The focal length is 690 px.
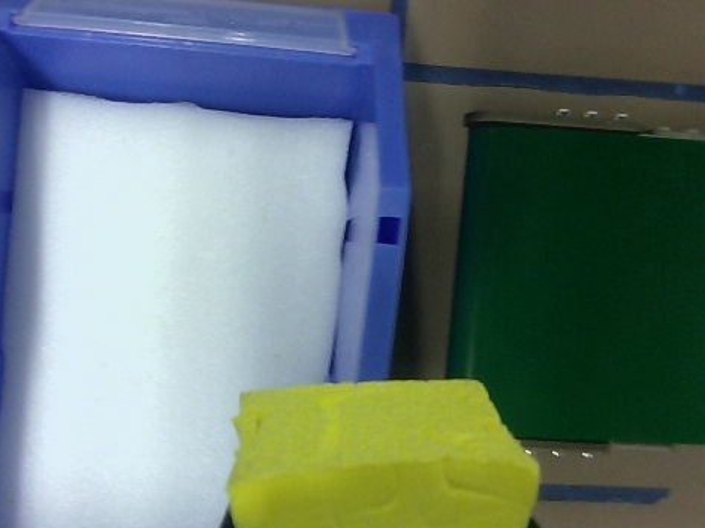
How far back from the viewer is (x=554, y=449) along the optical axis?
0.340 metres

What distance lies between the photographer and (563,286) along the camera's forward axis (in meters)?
0.337

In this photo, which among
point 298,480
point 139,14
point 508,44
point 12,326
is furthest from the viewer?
point 508,44

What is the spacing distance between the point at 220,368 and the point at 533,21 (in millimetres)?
262

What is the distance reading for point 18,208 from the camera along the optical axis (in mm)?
351

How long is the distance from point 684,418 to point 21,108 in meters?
0.365

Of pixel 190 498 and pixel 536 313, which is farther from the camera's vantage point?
pixel 190 498

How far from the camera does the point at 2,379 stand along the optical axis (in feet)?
1.158

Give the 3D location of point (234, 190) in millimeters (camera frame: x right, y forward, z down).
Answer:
(-62, 361, -39)

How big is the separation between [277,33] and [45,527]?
0.281m

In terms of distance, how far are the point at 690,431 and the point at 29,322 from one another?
13.25 inches

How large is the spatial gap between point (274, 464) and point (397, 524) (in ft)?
0.086

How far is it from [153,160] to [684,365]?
11.18 inches

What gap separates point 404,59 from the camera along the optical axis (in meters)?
0.396

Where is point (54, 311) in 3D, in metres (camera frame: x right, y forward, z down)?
(-0.156, 0.354, 0.025)

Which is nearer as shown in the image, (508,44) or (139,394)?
(139,394)

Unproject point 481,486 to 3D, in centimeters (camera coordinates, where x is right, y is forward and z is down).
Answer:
(2.4, 13.4, 4.3)

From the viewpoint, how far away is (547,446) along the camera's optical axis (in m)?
0.339

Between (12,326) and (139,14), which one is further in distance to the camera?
(12,326)

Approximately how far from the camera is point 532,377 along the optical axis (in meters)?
0.338

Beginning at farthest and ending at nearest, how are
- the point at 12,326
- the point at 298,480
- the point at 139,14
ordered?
1. the point at 12,326
2. the point at 139,14
3. the point at 298,480

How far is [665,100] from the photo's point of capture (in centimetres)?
41.0

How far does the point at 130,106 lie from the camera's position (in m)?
0.354
